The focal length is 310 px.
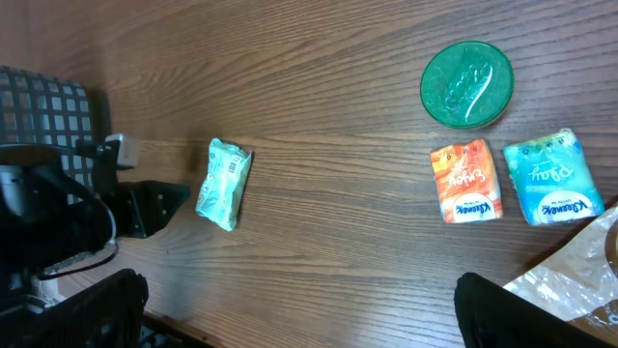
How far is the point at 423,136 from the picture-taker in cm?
33.6

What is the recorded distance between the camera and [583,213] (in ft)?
0.822

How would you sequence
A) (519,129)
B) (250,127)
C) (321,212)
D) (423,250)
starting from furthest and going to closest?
(250,127)
(321,212)
(423,250)
(519,129)

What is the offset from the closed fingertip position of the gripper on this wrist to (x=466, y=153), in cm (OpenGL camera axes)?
(15.0, 5.3, -19.6)

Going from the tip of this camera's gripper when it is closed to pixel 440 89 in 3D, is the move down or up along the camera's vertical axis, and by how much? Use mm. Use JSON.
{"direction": "up", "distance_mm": 101}

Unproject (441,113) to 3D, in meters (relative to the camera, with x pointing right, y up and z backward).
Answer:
(0.108, 0.047, -0.249)

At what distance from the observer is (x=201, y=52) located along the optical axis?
1.631 ft

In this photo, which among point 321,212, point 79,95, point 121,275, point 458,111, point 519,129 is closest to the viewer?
point 121,275

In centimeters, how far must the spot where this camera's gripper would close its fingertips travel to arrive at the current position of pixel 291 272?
36.8

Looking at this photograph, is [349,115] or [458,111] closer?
[458,111]

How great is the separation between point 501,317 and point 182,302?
2.034 ft

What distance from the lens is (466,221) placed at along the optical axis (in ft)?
1.052

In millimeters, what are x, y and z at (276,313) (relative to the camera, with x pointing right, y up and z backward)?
(-44, -212, -468)

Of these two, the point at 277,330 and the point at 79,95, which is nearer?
the point at 277,330

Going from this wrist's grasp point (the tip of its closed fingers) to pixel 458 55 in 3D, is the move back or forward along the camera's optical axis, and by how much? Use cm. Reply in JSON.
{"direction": "forward", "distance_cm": 14.3}

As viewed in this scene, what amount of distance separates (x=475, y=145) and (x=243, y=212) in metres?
0.330

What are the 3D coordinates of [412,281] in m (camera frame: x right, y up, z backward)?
(0.122, -0.125, -0.357)

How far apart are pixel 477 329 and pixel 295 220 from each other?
35.5cm

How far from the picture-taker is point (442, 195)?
30.4cm

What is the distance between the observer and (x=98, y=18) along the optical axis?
64.4 cm

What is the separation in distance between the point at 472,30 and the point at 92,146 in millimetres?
450

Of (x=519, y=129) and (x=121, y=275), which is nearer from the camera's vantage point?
(x=121, y=275)

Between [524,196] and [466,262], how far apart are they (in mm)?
93

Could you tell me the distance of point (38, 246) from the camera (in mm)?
307

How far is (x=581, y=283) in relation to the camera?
24.4 centimetres

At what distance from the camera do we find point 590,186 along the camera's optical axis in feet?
0.810

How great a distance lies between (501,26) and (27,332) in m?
0.370
